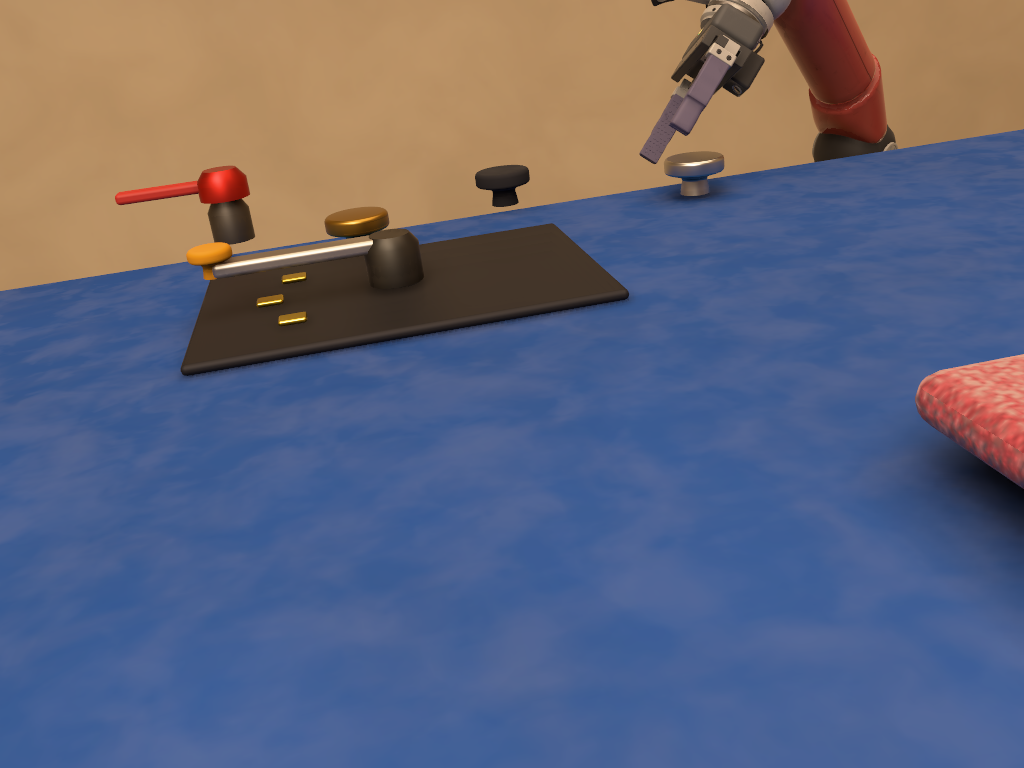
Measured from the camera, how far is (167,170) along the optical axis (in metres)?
2.585

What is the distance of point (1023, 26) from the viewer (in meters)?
2.907

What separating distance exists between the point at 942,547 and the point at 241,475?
31.9 centimetres

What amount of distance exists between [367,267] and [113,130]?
82.70 inches

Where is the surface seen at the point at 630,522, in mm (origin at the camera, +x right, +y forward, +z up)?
(49, 402, -57)

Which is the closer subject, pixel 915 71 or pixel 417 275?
pixel 417 275

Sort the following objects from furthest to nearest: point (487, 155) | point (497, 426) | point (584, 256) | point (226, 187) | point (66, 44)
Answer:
point (487, 155) > point (66, 44) > point (226, 187) > point (584, 256) > point (497, 426)

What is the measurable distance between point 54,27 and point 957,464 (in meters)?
2.566

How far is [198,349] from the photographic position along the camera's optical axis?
647 mm

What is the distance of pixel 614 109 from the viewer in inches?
108.59

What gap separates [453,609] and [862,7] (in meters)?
2.882

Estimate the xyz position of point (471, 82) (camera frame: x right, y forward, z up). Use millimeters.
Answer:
(-110, 2655, 821)

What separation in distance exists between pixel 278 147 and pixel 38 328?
1962mm

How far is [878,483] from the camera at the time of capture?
1.339 feet

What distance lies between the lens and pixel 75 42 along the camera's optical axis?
2.434 metres

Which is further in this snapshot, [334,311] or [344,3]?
[344,3]

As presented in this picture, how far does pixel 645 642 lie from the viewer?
33.1 centimetres

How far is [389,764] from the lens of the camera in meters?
0.292

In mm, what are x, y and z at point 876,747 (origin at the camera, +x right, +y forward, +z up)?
(103, 277, -103)

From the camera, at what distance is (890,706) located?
0.291 meters

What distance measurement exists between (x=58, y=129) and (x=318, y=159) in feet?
2.150

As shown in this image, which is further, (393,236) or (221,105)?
(221,105)

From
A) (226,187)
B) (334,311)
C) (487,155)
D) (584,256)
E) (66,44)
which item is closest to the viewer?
(334,311)
